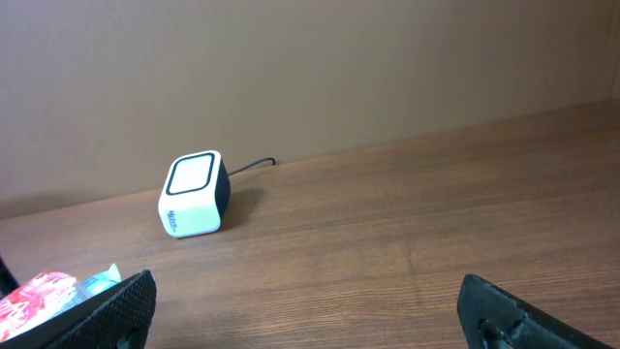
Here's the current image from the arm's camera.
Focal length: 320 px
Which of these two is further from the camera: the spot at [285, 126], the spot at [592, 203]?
the spot at [285, 126]
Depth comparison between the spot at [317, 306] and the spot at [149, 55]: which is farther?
the spot at [149, 55]
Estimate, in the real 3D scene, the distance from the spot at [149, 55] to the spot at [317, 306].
0.504m
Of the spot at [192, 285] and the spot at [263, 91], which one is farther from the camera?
the spot at [263, 91]
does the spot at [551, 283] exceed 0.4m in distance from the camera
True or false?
false
